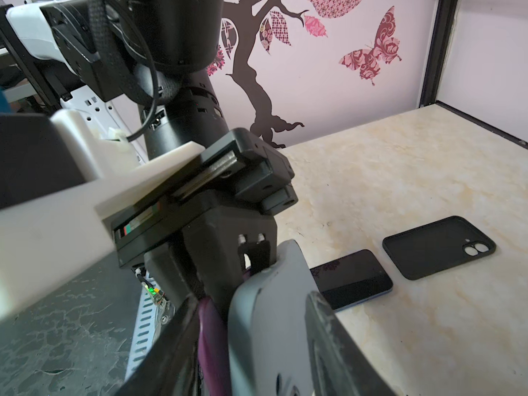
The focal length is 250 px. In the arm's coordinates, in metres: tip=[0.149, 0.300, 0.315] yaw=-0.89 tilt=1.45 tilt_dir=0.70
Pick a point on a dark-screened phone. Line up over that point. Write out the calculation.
Dark-screened phone: pixel (351, 280)
Where the gripper would land: (250, 312)
Gap right in the picture ≈ 0.113 m
Gap up in the picture ≈ 0.174 m
Picture right, in the arm's axes = (cos(yaw), sin(yaw)) = (cos(-0.89), sin(-0.89)) = (0.629, -0.777)
Picture up, in the arm's axes = (-sin(yaw), cos(yaw)) = (0.777, 0.629)
Move = gap right · picture right + gap up · picture up = 0.113 · (0.629, -0.777) + 0.174 · (0.777, 0.629) = (0.206, 0.022) m
Target = tip + move = (0.149, 0.300) + (0.206, 0.022) = (0.355, 0.322) m
Length of the move = √(0.206² + 0.022²) = 0.207 m
Lined up before moving (within 0.02 m)? 0.207 ≥ 0.02, so no
